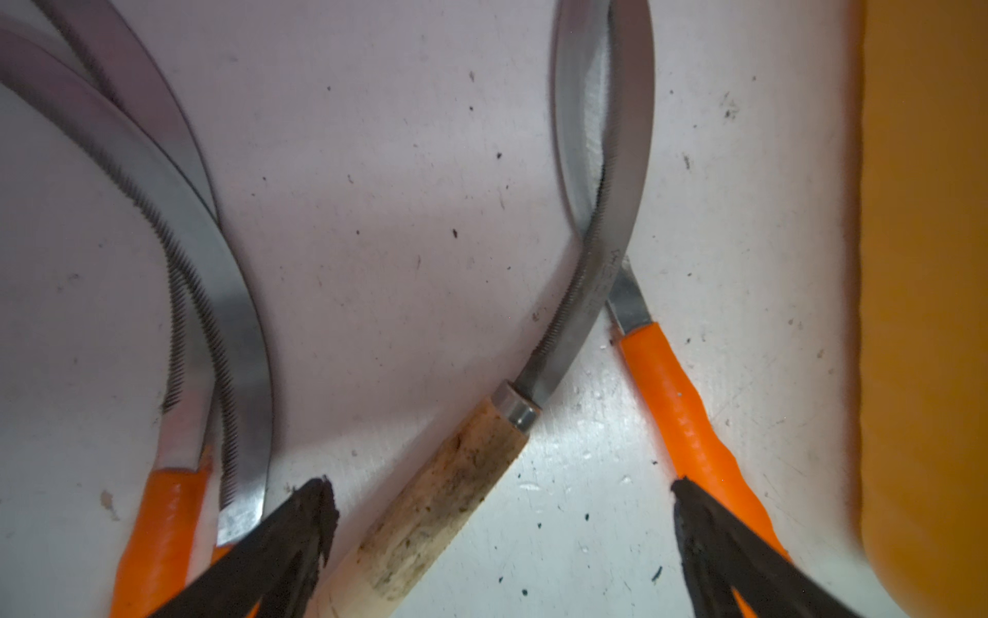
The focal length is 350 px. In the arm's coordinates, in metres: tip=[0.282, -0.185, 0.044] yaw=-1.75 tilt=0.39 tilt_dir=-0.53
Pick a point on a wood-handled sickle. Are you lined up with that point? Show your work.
Wood-handled sickle: pixel (443, 492)
Where the gripper would land: (488, 468)
Error right in the image ≈ -0.014 m
Error up in the image ≈ -0.006 m
Image right, in the arm's axes = (cos(yaw), sin(yaw)) = (cos(-1.75), sin(-1.75)) = (-0.178, -0.984)
Image up, in the arm's axes = (-sin(yaw), cos(yaw)) = (0.984, -0.178)
Move = error right × image right + error up × image up = -0.014 × (-0.178, -0.984) + (-0.006) × (0.984, -0.178) = (-0.003, 0.015) m
Target = tip + move = (0.282, -0.185) + (-0.003, 0.015) = (0.279, -0.170) m
Length of the move = √((-0.003)² + 0.015²) = 0.015 m
Lined up (within 0.02 m)? 0.015 < 0.02, so yes
